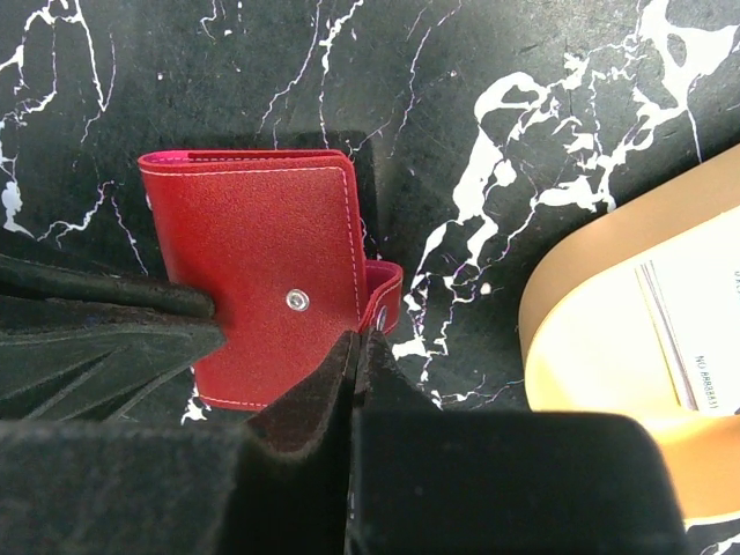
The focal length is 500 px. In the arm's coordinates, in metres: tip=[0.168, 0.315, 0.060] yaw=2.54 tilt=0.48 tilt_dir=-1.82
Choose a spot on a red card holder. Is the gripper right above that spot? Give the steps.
Red card holder: at (257, 219)
Where the gripper would land: (375, 302)
Gap right in the picture ≈ -0.040 m
Gap up in the picture ≈ 0.028 m
Picture right, in the arm's axes = (cos(yaw), sin(yaw)) = (cos(2.54), sin(2.54)) = (-0.824, 0.566)
Picture up, in the arm's axes = (-sin(yaw), cos(yaw)) = (-0.566, -0.824)
Move = gap right × picture right + gap up × picture up = -0.040 × (-0.824, 0.566) + 0.028 × (-0.566, -0.824) = (0.017, -0.046) m
Goal = tip + move = (0.168, 0.315) + (0.017, -0.046) = (0.185, 0.269) m
Distance to move = √(0.017² + (-0.046)²) = 0.049 m
Lined up (within 0.02 m)? 0.049 ≥ 0.02, so no
